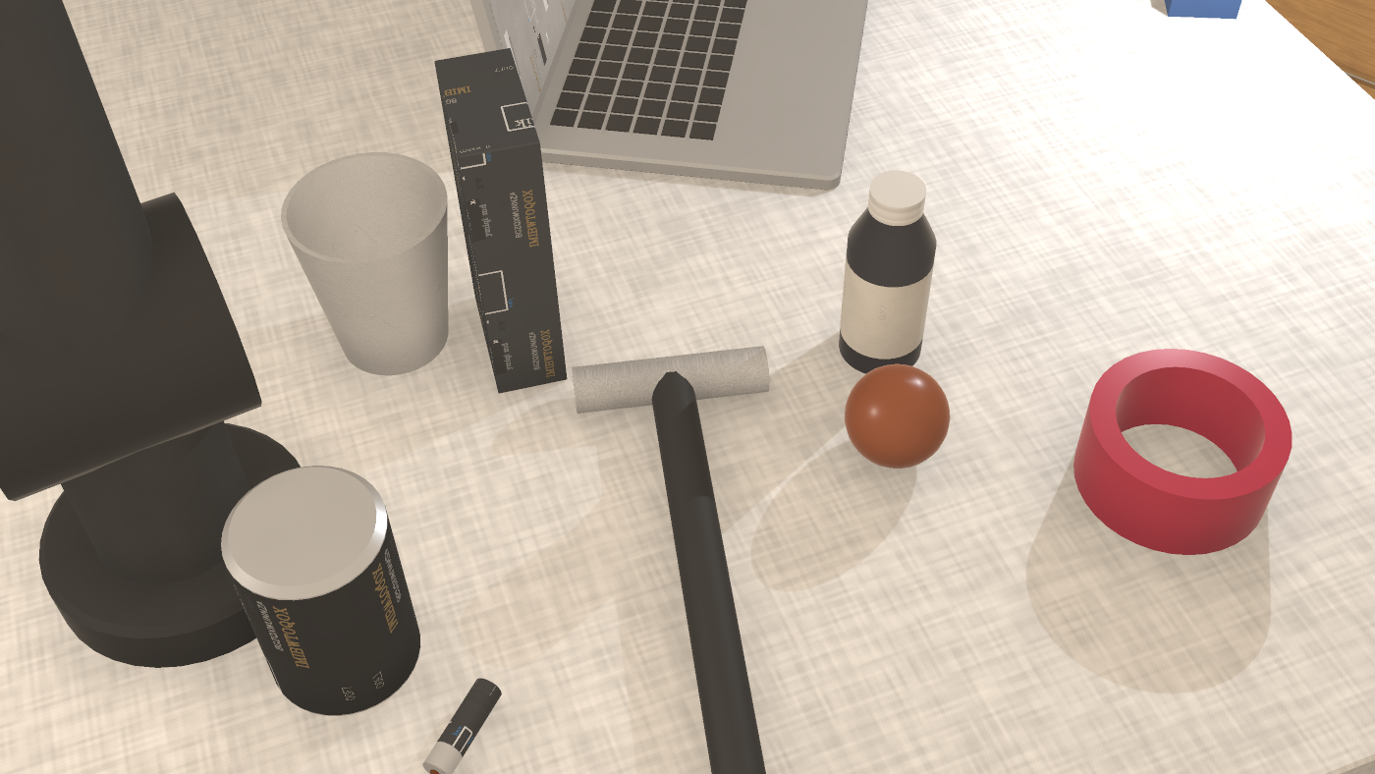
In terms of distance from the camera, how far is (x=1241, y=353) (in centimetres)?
88.4

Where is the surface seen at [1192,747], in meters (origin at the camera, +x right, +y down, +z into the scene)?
(0.240, 0.172, 0.717)

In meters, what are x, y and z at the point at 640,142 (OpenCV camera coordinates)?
(-0.031, -0.162, 1.001)

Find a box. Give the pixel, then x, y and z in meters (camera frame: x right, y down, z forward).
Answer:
[504, 216], at (-0.094, -0.088, 0.775)

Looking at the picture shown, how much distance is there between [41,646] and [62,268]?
0.846ft

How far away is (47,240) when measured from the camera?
0.585m

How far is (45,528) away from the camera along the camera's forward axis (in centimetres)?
77.2

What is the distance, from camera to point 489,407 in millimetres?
866

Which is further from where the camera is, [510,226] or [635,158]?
[635,158]

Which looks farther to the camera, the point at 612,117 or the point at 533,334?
the point at 612,117

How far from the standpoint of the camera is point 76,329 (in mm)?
617

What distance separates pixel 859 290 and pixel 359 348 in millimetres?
286

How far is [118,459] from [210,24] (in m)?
0.549

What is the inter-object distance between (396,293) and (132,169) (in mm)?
298

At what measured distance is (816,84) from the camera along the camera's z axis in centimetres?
103.9

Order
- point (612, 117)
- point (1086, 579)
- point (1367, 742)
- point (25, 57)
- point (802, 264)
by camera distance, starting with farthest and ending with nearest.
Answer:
point (612, 117) > point (802, 264) > point (1086, 579) > point (1367, 742) > point (25, 57)

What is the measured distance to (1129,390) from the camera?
0.815m

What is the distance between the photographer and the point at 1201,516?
764mm
